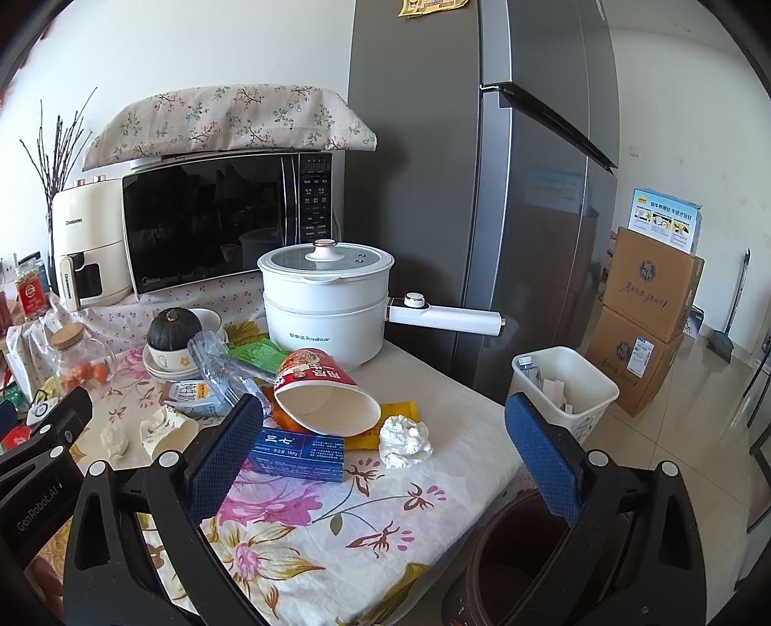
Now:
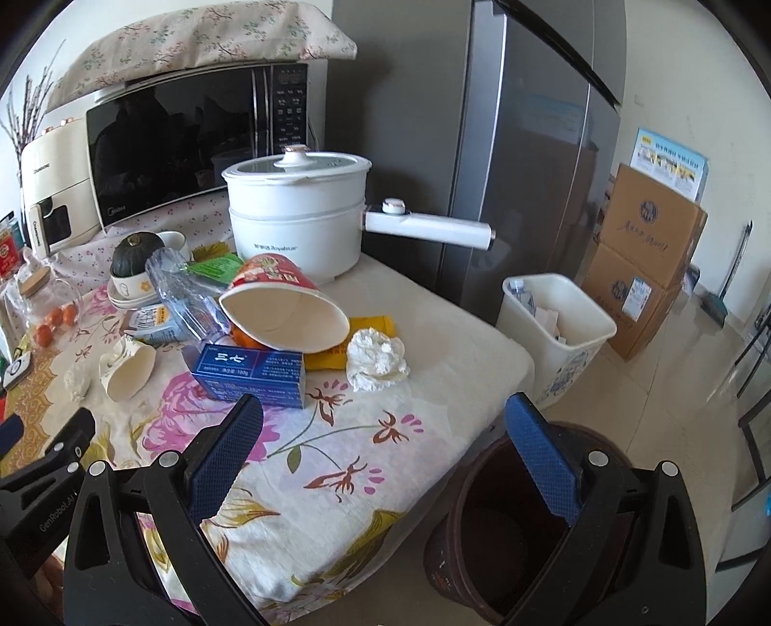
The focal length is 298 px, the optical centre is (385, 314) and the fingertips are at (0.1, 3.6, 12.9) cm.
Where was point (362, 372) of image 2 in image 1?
[394, 452]
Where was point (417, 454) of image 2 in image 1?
[441, 518]
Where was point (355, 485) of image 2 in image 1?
[390, 544]
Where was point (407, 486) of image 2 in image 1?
[434, 543]
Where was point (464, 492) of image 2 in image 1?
[481, 547]
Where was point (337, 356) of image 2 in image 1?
[369, 438]
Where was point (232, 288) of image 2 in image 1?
[284, 384]
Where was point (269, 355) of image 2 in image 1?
[314, 439]
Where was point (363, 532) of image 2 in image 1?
[397, 581]
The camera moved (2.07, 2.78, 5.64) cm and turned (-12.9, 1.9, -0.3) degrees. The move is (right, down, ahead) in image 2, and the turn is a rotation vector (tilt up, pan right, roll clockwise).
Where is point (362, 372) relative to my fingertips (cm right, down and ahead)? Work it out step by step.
In image 1: (394, 452)
Lens distortion: too large to triangulate
Depth by eye ≈ 29.1 cm
Right of the camera = (x - centre x) * depth / focal length = (362 - 385) * 29.1 / 298 = -2.2 cm
Down from the camera = (y - centre y) * depth / focal length = (372 - 314) * 29.1 / 298 = 5.7 cm
Offset = (right, down, depth) - fingertips = (-2.2, 5.7, 29.1) - (0.1, 3.6, 12.9) = (-2.3, 2.1, 16.2) cm
Between the fingers? no
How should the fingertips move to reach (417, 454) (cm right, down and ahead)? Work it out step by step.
In image 1: (441, 518)
Lens distortion: too large to triangulate
Depth by eye ≈ 25.0 cm
Right of the camera ≈ 2.9 cm
Down from the camera ≈ 12.8 cm
Offset = (right, down, depth) - fingertips = (2.9, 12.8, 25.0) - (0.1, 3.6, 12.9) = (2.8, 9.2, 12.1) cm
Between the fingers? no
